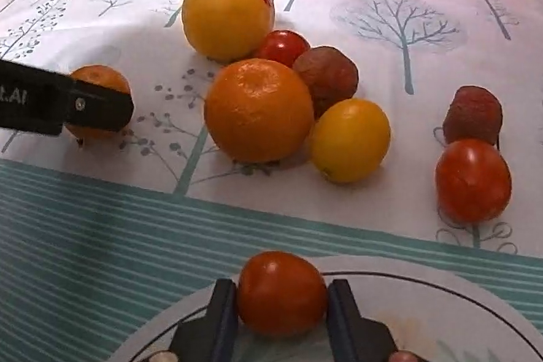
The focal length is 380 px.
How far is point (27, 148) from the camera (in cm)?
18.0
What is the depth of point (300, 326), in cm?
11.1
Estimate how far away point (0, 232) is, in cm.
14.8
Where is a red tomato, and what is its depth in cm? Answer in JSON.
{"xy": [472, 170], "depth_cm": 13.0}
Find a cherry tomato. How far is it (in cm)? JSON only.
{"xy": [281, 300], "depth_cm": 10.8}
